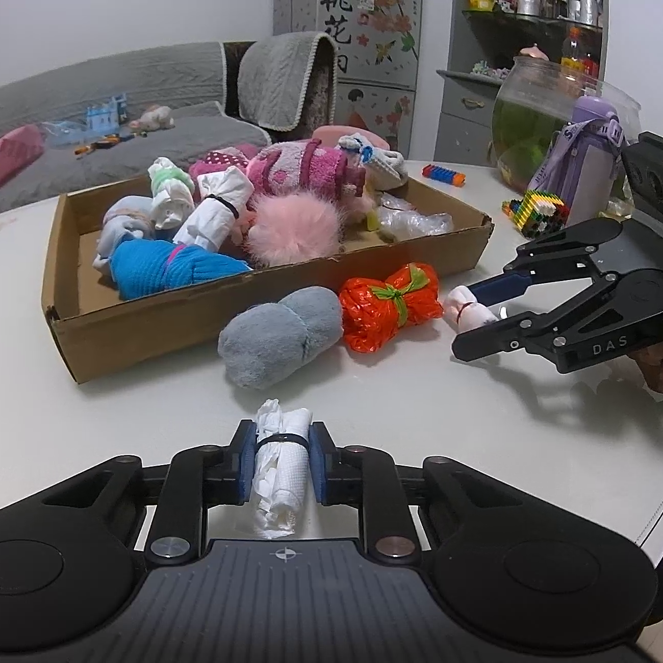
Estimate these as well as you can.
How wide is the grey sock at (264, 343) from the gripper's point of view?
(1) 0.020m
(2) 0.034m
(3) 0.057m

2

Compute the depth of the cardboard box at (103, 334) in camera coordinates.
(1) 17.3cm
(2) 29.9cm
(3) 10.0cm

1

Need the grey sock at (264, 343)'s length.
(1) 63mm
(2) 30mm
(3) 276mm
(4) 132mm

1

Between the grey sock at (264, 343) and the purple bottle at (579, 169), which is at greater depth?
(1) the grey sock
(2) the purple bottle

2

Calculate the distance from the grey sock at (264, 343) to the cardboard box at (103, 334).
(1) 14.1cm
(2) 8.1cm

2

